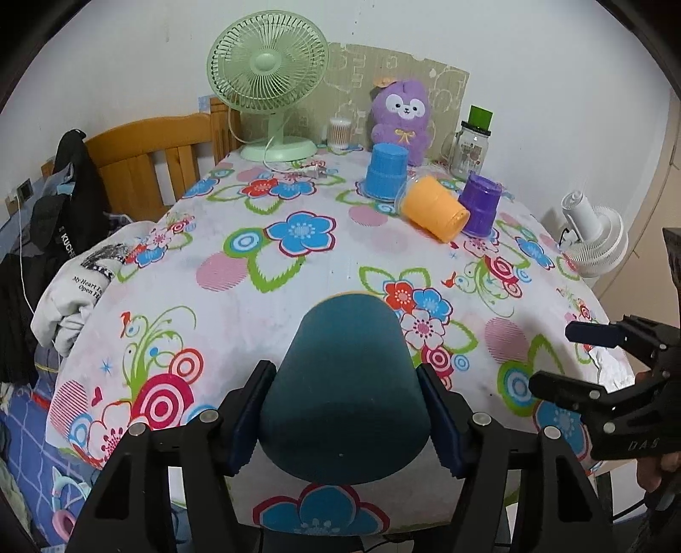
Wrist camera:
- How far do you reckon the spot at pixel (506,455) is from the teal cup at pixel (344,383)?
A. 1.6 centimeters
B. 3.0 centimeters
C. 5.7 centimeters
- C.
- How far do you reckon the spot at pixel (344,282) is from the spot at pixel (501,404)?
A. 28.2 centimeters
B. 7.3 centimeters
C. 11.5 centimeters
D. 18.0 centimeters
- D.
- How far do you reckon the spot at pixel (457,205) is from the spot at pixel (479,97)?
A. 508.0 centimeters
B. 234.8 centimeters
C. 50.2 centimeters
D. 108.6 centimeters
- C.
- How far do you reckon the spot at pixel (159,338) is from the spot at pixel (252,337)?
A. 8.6 centimeters
B. 16.7 centimeters
- A.
- Estimate the distance between the camera and the teal cup at pixel (344,383).
A. 8.2 centimeters
B. 4.1 centimeters
- A.
- What's the camera depth reading for the spot at pixel (501,404)?
A. 11.1 centimeters
B. 17.2 centimeters
- B.
- Camera-to-spot at pixel (506,455) range?
A. 11.6 centimeters
B. 3.7 centimeters
C. 7.9 centimeters
D. 5.4 centimeters
- D.
